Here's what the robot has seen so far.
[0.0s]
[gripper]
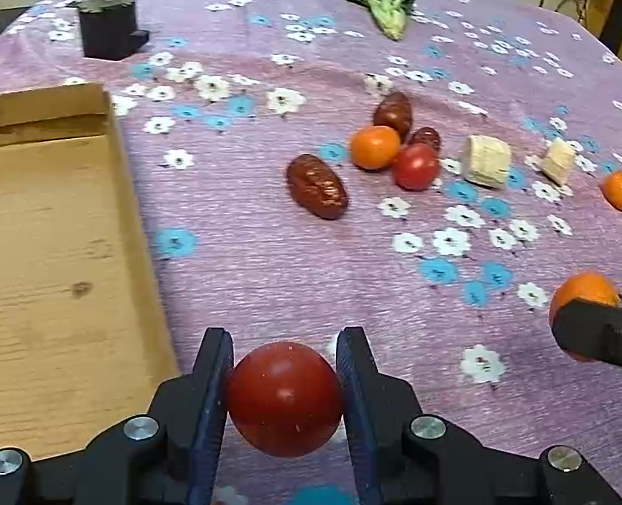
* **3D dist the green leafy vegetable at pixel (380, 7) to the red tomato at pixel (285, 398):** 51.9 cm
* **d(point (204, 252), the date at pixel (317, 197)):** 7.2 cm
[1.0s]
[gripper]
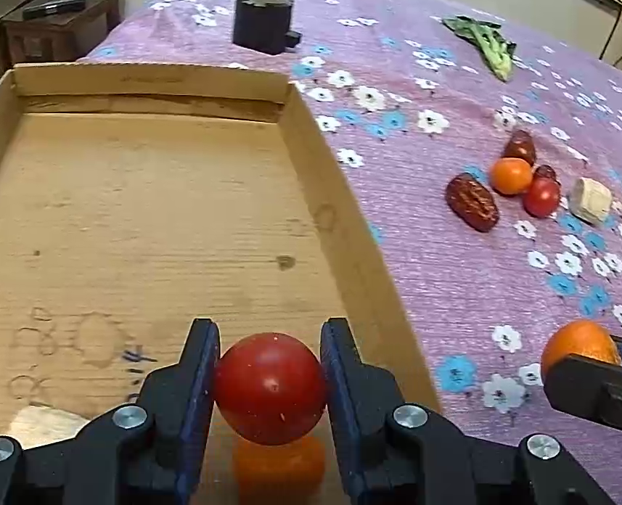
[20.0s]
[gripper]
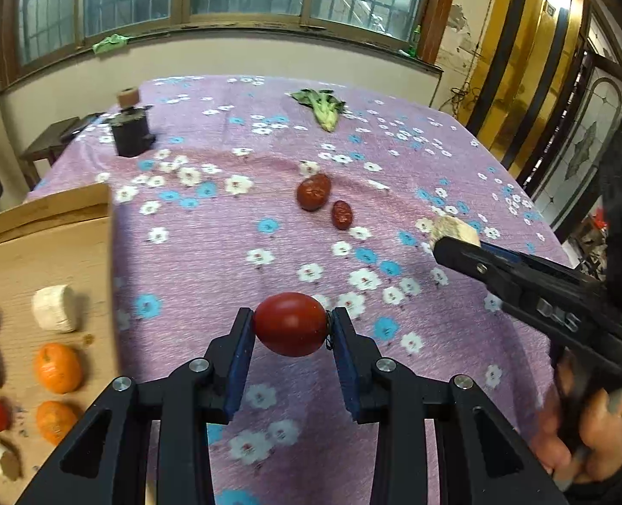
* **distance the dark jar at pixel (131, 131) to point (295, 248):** 26.8 cm
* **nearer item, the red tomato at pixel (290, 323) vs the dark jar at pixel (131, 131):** The red tomato
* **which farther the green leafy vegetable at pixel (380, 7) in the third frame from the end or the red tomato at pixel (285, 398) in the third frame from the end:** The green leafy vegetable
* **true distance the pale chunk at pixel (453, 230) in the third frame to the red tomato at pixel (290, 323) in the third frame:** 12.5 cm
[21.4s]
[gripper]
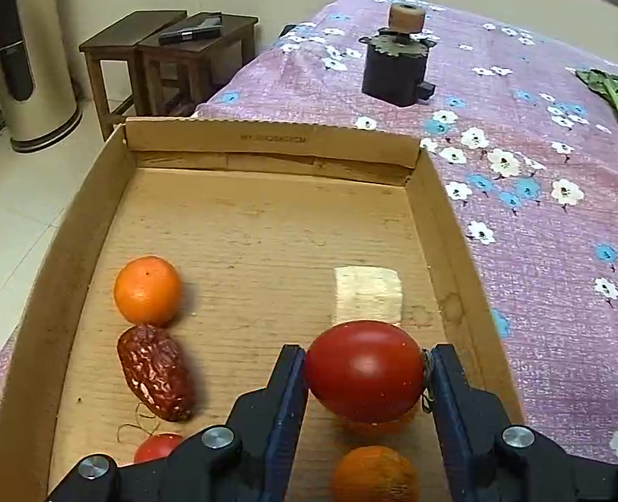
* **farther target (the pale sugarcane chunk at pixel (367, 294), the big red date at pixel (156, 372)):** The pale sugarcane chunk
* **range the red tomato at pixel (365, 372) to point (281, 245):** 14.5 cm
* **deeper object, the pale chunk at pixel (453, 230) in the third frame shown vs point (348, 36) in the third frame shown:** Point (348, 36) in the third frame shown
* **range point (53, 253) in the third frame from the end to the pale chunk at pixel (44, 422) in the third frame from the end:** 10.0 cm
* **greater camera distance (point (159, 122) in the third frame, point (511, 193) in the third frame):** Point (511, 193) in the third frame
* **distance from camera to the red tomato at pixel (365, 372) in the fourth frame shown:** 10.4 cm
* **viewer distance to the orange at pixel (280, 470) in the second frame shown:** 14.0 cm
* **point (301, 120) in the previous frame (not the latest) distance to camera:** 41.5 cm
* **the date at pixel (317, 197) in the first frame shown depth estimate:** 26.2 cm
